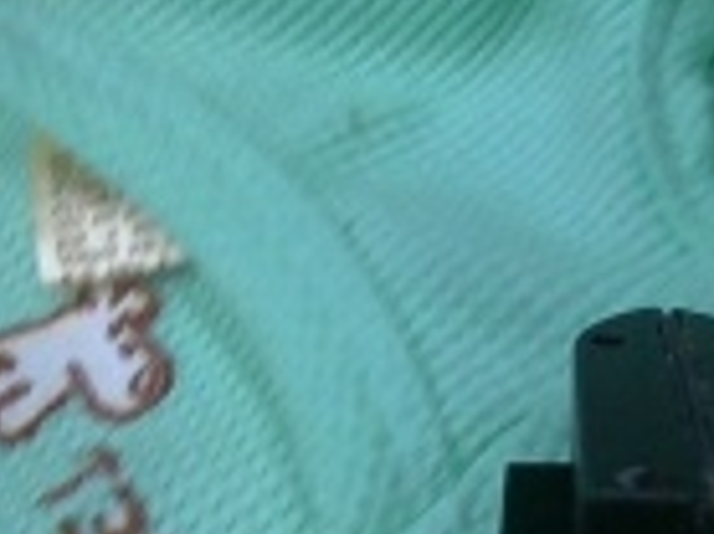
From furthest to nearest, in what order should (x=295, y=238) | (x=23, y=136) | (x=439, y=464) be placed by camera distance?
1. (x=23, y=136)
2. (x=295, y=238)
3. (x=439, y=464)

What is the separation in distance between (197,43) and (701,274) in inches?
2.94

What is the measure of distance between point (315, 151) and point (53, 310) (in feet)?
0.130

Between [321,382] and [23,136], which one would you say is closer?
[321,382]

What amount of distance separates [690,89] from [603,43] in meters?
0.012

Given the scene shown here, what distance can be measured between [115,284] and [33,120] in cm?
2.4

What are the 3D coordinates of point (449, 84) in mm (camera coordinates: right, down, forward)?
(12, -23, 144)

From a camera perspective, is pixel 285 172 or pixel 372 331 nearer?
pixel 372 331

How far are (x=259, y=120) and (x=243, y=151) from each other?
0.011 m

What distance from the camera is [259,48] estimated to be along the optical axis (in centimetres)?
15.0

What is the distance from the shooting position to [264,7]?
148 mm

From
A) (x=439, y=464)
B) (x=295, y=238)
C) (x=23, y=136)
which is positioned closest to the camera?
(x=439, y=464)

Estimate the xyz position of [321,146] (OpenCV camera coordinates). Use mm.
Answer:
(-4, -15, 139)

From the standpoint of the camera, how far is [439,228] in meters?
0.123

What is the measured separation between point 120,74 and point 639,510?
0.321 ft

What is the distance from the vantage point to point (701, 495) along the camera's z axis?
0.070 meters

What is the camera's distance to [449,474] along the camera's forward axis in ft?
0.330

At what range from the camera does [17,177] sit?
15.2 cm

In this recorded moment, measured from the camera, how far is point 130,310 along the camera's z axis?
139 millimetres

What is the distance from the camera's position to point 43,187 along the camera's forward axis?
0.479ft

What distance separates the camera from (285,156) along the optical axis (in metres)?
0.136

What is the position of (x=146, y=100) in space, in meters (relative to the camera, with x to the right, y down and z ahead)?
(-0.025, -0.020, 0.143)
